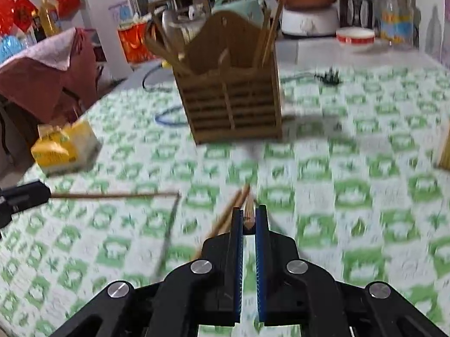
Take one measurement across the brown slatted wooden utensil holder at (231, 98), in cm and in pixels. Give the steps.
True size ≈ 14.5 cm
Edge pixels: (175, 80), (277, 73)
Size in pixels = √((277 - 175)² + (80 - 73)²) = 102 px
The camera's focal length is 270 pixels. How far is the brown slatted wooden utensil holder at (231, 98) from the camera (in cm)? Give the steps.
Depth = focal length · true size / size in pixels = 270 · 14.5 / 102 = 38.4 cm
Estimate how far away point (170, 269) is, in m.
0.249
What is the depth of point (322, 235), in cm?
25.4
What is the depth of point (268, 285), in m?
0.074
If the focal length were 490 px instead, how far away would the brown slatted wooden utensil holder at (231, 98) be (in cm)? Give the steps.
Depth = focal length · true size / size in pixels = 490 · 14.5 / 102 = 69.7 cm
